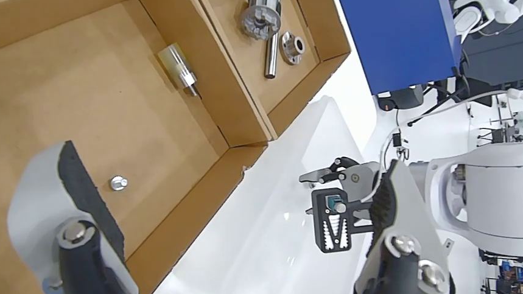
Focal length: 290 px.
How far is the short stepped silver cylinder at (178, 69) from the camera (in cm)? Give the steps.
True size ≈ 5.9 cm
Opposite edges: (165, 48), (194, 95)
Apparent size = sqrt((194 - 165)^2 + (95 - 48)^2) = 55 px
Distance from the camera = focal length * true size / apparent size = 290 * 5.9 / 55 = 31.1 cm
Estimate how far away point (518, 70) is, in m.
4.37
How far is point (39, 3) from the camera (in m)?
0.20
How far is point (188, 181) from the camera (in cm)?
32.8
